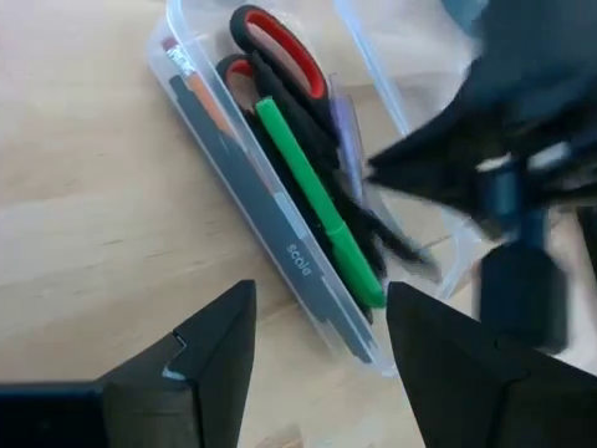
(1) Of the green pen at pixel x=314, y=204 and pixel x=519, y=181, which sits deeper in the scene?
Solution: The green pen at pixel x=314, y=204.
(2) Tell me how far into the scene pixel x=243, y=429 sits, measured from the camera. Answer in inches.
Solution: 7.4 inches.
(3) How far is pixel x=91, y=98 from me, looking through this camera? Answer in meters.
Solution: 0.169 meters.
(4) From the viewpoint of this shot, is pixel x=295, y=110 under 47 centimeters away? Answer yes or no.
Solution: Yes.
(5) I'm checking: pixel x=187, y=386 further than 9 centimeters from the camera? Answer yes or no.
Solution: No.
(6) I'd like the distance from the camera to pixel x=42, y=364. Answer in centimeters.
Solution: 14.1 centimeters.
